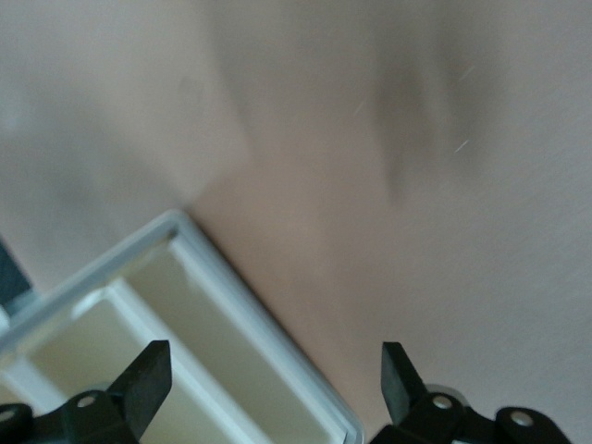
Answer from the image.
Prompt: In terms of distance from the camera, by what margin does point (202, 245) exceed point (150, 376) in cm? No need to be exact. Return JSON.
Response: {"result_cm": 19}

Prompt: Tell me the distance from the camera to point (424, 67). [cm] No need to be exact. Return JSON.
Response: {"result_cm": 18}

Prompt: What's the range from the camera to point (97, 175) in cm? No need to be exact. Return JSON.
Response: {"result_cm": 35}

Prompt: I'd like the distance from the camera to point (198, 174). [cm] No need to be exact. Return JSON.
Response: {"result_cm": 29}

Prompt: How far is point (77, 396) from me, looking through this camera in cm? No need to be exact. Return JSON.
Response: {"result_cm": 10}

Prompt: What distance separates point (562, 286) from the camera in cm? No need to be exact. Return JSON.
Response: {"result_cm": 19}

Prompt: Please give distance of point (150, 376) from point (202, 245). [cm] No need to be exact. Return JSON.
Response: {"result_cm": 19}

